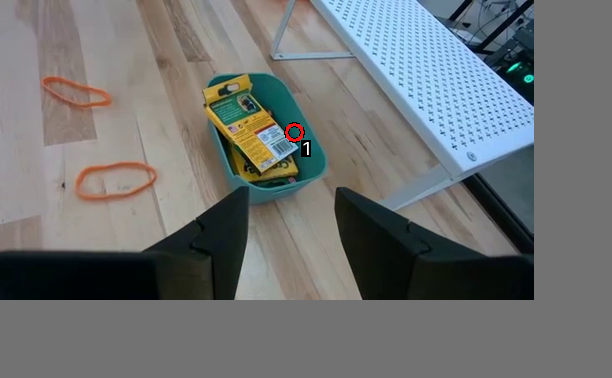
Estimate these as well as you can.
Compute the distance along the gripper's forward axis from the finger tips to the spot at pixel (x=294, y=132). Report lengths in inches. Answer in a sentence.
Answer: The spot at pixel (x=294, y=132) is 9.2 inches ahead.
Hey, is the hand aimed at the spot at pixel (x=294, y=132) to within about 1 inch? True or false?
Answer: false
